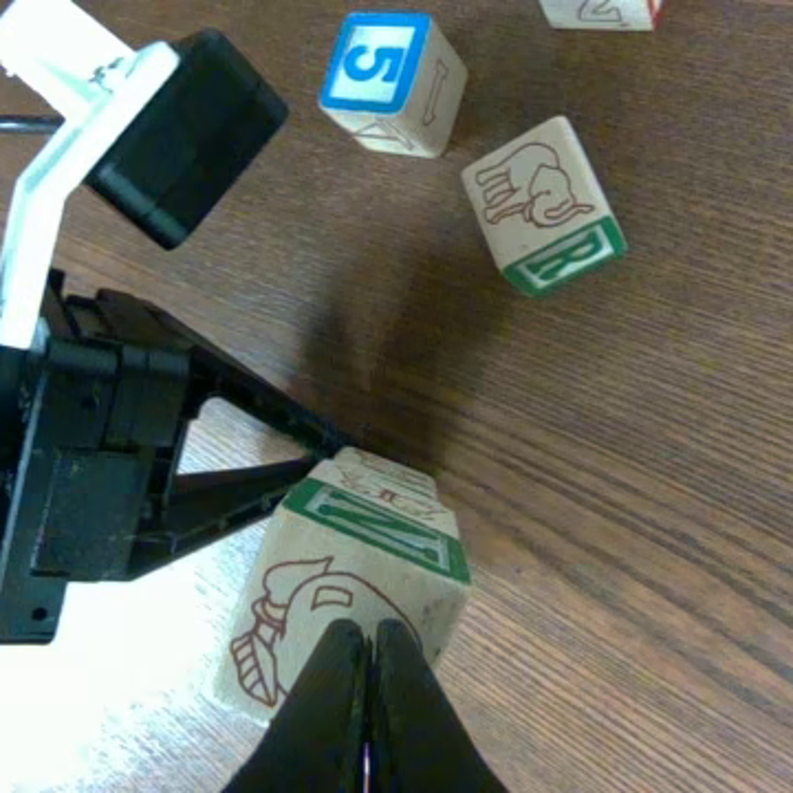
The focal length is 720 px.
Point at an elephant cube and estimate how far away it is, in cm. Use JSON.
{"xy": [542, 212], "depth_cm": 18.0}
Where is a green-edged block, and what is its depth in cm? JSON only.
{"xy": [538, 274], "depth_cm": 19.6}
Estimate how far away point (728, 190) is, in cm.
18.9
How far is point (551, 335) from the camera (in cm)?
20.6
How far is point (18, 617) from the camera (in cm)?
14.3
